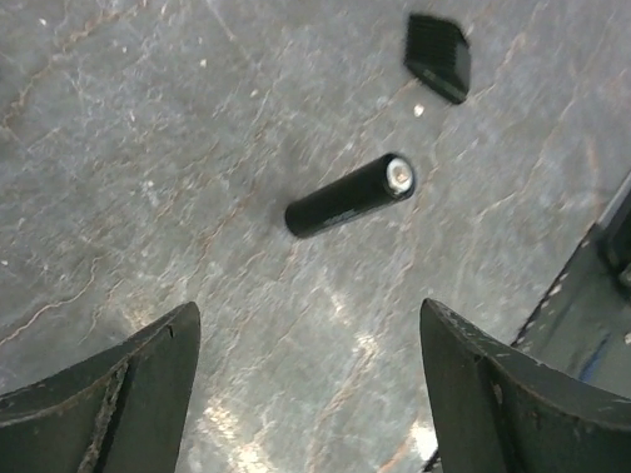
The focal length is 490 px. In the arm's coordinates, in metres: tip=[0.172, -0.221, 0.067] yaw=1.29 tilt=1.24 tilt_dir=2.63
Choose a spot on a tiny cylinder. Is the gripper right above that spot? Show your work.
Tiny cylinder: pixel (349, 198)
Where the gripper would land: (230, 336)
Gap right in the picture: about 0.027 m
Gap up in the picture: about 0.050 m
Picture right, in the arm's axes = (cos(yaw), sin(yaw)) = (cos(1.29), sin(1.29)) = (0.277, 0.961)
Picture up, in the arm's axes = (-sin(yaw), cos(yaw)) = (-0.961, 0.277)
Move = gap right * picture right + gap up * picture up = 0.027 * (0.277, 0.961) + 0.050 * (-0.961, 0.277) = (-0.041, 0.040) m
New position = tip + move = (0.172, -0.221) + (-0.041, 0.040) = (0.131, -0.181) m
Distance to move = sqrt((-0.041)^2 + 0.040^2) = 0.057 m
Lined up (within 0.02 m)? 0.057 >= 0.02, so no
